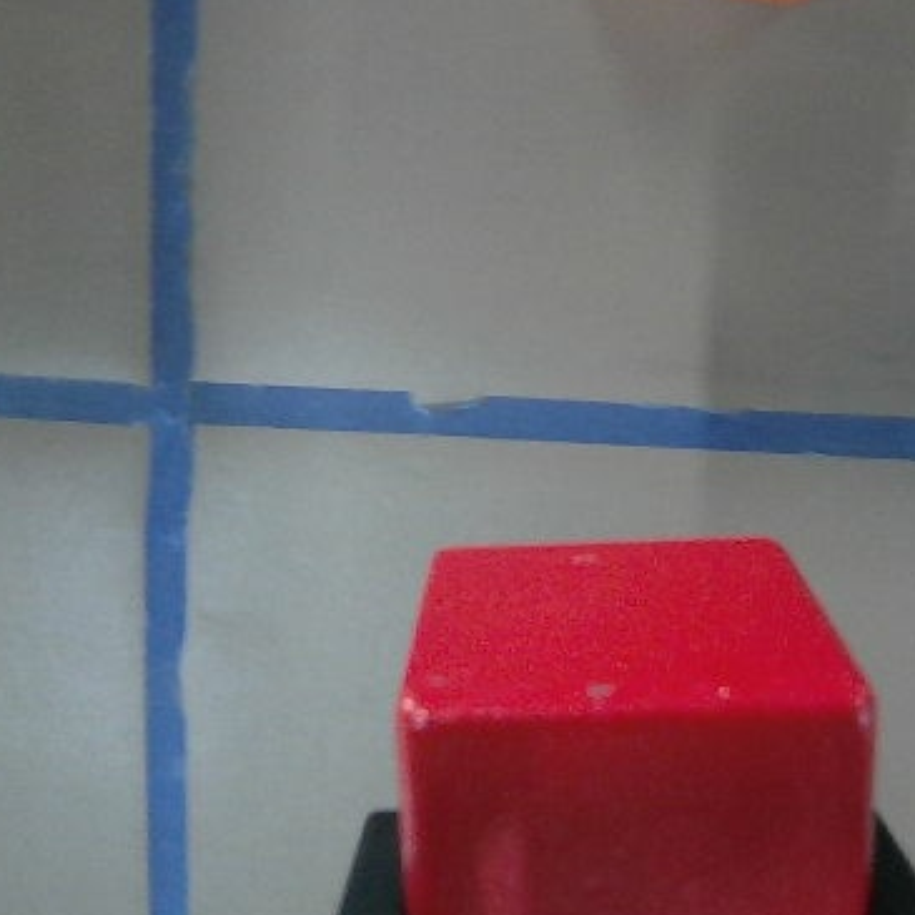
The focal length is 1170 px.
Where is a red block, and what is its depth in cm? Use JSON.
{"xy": [637, 720], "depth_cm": 12.1}
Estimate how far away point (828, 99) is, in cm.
24.9
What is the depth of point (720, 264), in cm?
25.7
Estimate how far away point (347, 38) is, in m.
0.247
